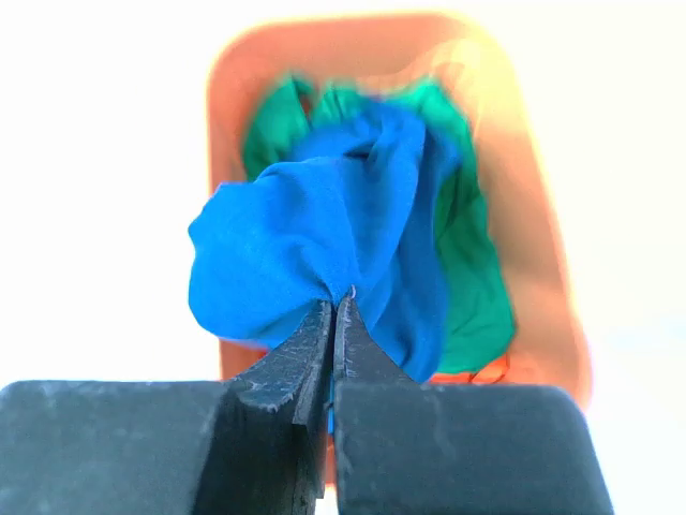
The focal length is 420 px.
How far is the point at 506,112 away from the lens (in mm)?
392

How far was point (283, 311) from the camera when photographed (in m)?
0.150

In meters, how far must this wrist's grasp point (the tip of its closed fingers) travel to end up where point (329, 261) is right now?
0.017

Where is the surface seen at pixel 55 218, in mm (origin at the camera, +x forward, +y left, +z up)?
(499, 355, 44)

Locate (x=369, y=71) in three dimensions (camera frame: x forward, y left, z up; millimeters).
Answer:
(437, -18, 191)

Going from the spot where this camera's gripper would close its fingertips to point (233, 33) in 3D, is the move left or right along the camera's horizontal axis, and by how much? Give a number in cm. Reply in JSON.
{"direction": "left", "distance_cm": 9.7}

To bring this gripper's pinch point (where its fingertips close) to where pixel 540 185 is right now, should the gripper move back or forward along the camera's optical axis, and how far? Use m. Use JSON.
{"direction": "forward", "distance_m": 0.204}

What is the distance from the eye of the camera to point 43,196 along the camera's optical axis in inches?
19.87

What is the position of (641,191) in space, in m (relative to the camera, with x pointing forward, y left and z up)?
(0.489, -0.340, 0.075)

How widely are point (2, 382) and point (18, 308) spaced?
81 mm

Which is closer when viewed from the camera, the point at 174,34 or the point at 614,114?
the point at 174,34

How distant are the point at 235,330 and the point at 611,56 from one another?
0.575 m

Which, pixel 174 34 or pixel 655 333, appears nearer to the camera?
pixel 174 34

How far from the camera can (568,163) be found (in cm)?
48.7

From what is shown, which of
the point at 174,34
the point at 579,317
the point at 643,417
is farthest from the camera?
the point at 643,417

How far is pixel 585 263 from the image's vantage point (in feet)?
1.582

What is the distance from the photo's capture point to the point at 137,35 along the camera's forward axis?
1.374 ft

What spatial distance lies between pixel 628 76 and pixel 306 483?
0.616m

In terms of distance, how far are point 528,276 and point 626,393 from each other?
212 mm

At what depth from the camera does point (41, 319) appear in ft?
1.549

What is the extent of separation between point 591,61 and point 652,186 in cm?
16.7

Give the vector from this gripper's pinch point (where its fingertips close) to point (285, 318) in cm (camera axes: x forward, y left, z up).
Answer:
(0.5, 1.9, -0.4)

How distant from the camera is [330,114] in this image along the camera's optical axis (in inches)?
18.04

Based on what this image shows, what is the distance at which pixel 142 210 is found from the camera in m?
0.505

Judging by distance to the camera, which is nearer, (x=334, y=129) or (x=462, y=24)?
(x=462, y=24)

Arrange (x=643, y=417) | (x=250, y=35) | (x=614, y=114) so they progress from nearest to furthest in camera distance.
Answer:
(x=250, y=35) < (x=643, y=417) < (x=614, y=114)

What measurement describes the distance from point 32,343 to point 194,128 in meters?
0.306
